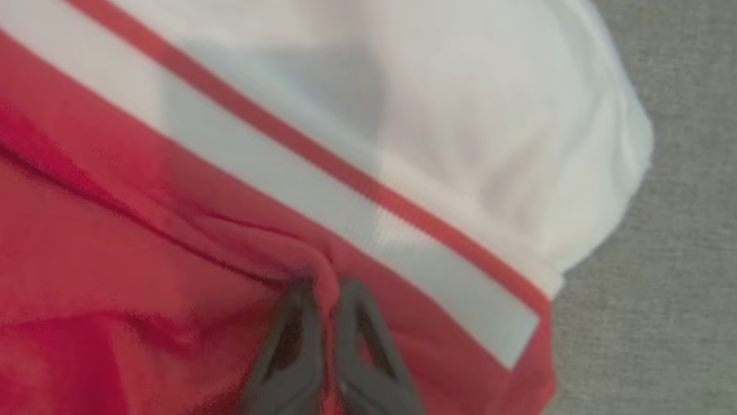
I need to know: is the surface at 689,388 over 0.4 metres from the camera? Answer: No.
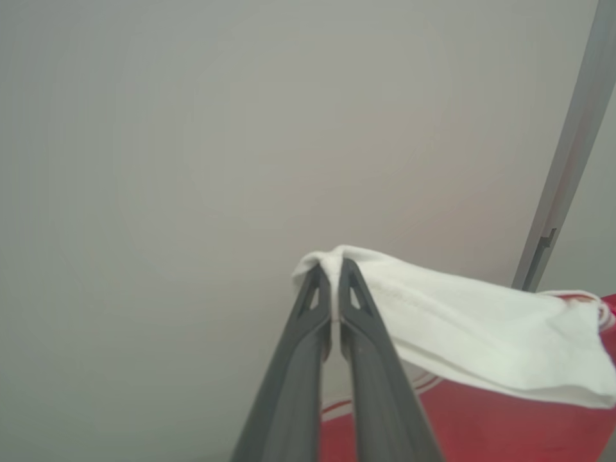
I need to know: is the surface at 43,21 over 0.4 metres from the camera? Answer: No.
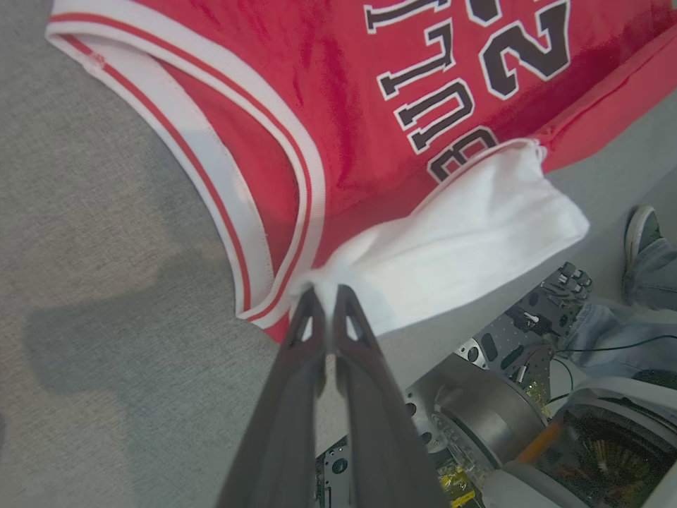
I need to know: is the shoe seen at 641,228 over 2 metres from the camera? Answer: No.
